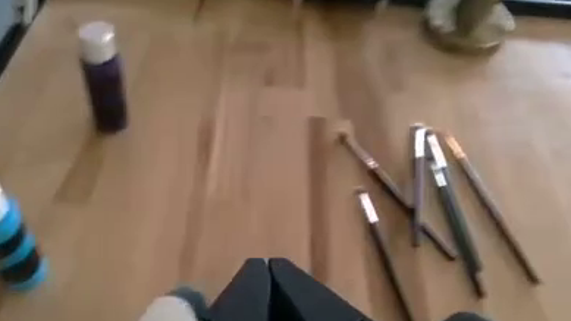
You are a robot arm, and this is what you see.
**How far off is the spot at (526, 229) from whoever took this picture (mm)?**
419

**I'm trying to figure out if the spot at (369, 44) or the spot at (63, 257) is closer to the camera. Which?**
spot at (63, 257)

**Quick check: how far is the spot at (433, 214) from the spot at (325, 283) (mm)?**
120

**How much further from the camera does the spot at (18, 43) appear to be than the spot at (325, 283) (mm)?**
143

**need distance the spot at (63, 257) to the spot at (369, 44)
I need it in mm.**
405

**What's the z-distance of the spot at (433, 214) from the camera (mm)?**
417

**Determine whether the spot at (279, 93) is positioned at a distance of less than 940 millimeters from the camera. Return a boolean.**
true

